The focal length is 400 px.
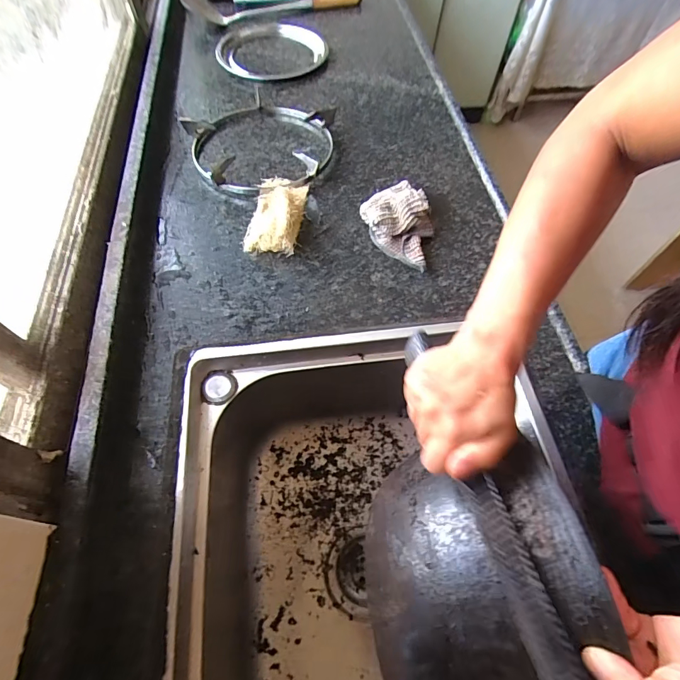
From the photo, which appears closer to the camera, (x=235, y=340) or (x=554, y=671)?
(x=554, y=671)

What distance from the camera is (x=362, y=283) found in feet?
1.73

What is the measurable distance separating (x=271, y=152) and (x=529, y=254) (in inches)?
19.90

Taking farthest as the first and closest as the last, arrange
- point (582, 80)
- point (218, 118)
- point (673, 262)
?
1. point (582, 80)
2. point (673, 262)
3. point (218, 118)

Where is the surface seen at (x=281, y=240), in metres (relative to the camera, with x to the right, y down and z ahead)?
(-0.076, -0.129, 0.524)

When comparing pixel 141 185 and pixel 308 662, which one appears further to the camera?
pixel 141 185

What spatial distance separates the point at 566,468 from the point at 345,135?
0.60 metres

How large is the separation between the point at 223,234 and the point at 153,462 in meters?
0.32

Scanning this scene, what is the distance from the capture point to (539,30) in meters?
1.60

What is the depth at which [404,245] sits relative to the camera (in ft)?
1.80

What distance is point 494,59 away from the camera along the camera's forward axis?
193.1cm

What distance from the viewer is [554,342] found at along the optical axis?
0.49m

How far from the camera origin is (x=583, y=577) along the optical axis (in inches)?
9.78

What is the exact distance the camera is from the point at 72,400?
16.18 inches

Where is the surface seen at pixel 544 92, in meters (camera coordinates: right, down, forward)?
(0.955, -1.158, 1.889)

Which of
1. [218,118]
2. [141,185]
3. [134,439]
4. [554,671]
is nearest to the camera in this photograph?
[554,671]

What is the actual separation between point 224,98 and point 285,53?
20.0cm

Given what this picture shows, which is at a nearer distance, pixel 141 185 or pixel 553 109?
pixel 141 185

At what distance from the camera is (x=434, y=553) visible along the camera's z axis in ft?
0.98

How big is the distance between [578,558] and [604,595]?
21 mm

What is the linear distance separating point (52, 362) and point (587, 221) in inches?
19.67

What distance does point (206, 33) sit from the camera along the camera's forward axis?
3.078 feet

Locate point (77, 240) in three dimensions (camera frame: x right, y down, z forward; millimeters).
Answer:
(-315, -119, 484)
